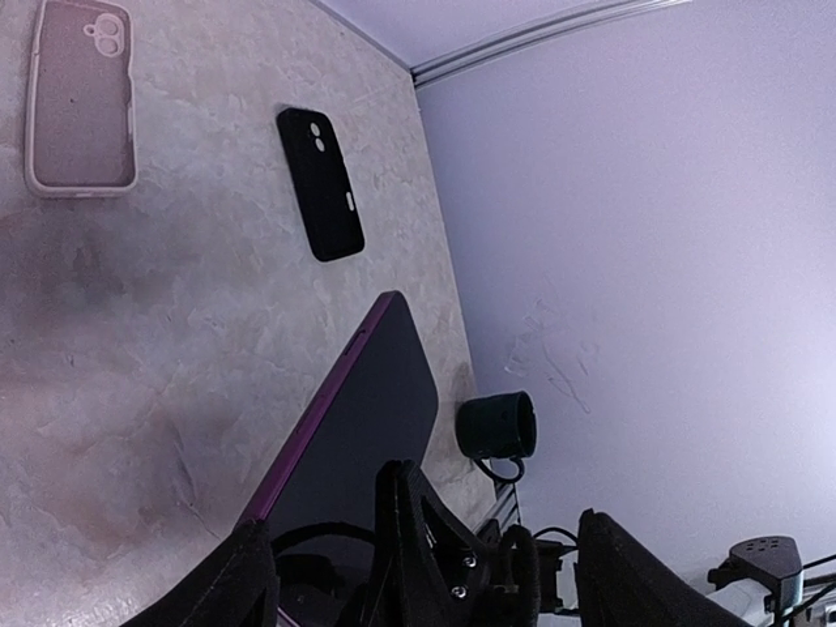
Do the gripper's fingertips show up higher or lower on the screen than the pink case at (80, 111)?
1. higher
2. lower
2

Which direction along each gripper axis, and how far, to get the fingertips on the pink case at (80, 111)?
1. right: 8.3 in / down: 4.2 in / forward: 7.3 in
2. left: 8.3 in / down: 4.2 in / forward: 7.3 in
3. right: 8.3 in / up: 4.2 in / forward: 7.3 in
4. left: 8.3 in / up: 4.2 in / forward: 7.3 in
4

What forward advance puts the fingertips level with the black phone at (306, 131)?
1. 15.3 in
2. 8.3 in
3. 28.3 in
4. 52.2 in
1

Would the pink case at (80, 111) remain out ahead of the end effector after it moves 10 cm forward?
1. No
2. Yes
2

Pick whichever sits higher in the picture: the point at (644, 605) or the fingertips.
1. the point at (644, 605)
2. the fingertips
2

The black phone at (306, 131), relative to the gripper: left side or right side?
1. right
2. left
2

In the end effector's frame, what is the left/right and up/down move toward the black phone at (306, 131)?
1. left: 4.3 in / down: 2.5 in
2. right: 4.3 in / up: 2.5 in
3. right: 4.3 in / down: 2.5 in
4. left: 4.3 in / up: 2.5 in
4

